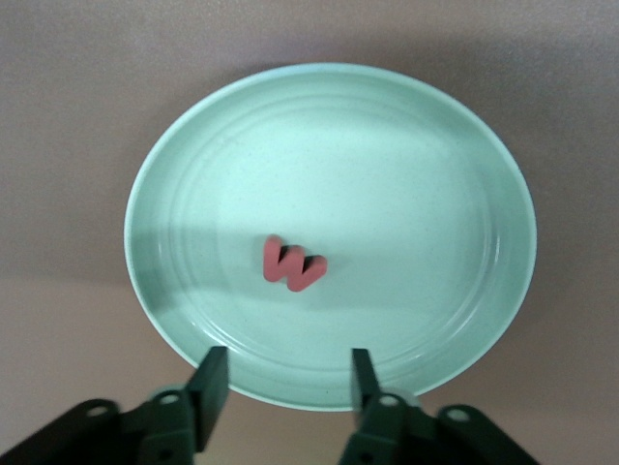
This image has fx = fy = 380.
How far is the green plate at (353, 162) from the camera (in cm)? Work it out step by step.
True size ≈ 19.7 cm
Edge pixels: (130, 279), (527, 191)
Size in the image = √((527 - 130)² + (279 - 191)²) = 407 px
Depth = focal length × true size / size in the image = 380 × 19.7 / 407 = 18.4 cm
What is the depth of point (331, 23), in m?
0.156
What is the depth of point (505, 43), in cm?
15.7
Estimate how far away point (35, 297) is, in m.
0.234
